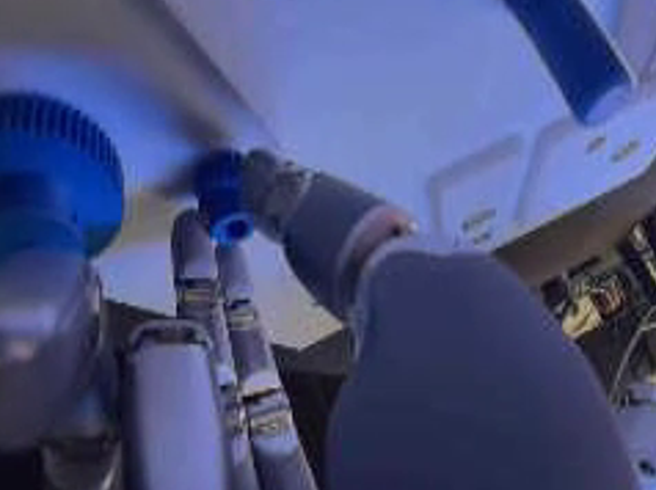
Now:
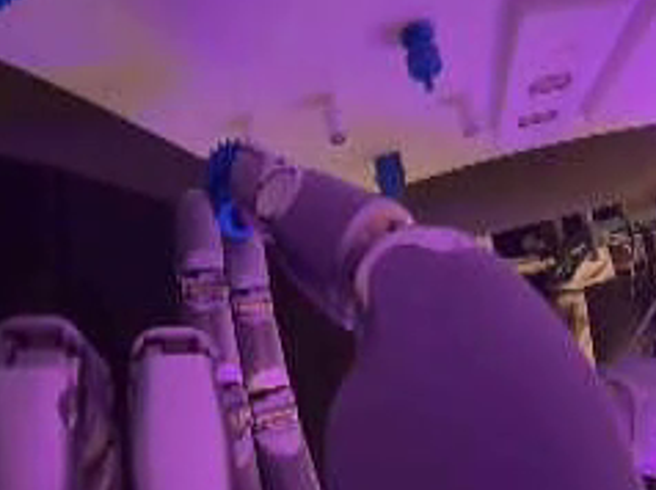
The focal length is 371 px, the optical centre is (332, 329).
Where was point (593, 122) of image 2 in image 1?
[526, 223]
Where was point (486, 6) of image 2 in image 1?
[412, 192]
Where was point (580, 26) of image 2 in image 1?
[489, 179]
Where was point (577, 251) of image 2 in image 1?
[559, 310]
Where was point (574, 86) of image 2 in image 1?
[500, 212]
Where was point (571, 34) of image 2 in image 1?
[484, 186]
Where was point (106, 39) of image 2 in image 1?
[137, 273]
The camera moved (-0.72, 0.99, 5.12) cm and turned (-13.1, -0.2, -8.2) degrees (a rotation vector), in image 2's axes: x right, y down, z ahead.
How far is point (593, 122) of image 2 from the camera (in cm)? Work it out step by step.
In image 1: (526, 223)
Lens distortion: too large to triangulate
Estimated depth ≈ 21.0 cm
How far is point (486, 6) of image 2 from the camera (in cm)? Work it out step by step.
In image 1: (412, 192)
Lens distortion: too large to triangulate
Estimated depth ≈ 11.6 cm
